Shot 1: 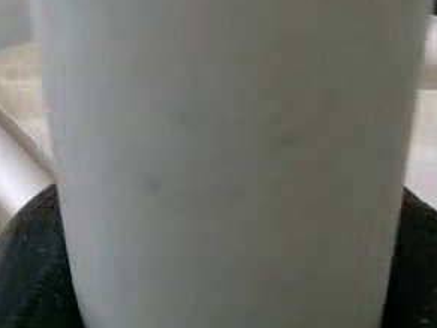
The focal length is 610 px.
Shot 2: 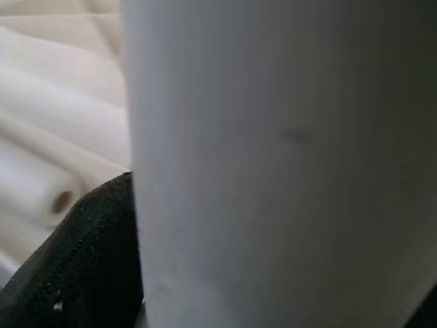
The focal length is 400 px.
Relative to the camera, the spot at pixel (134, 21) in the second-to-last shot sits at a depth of 5.0 centimetres.
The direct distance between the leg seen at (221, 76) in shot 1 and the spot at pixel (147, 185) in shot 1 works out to 1.2 centimetres.
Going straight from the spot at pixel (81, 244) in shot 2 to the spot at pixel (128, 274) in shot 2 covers 1.1 centimetres.
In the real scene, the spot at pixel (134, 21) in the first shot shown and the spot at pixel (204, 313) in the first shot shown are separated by 2.7 centimetres, point to point.
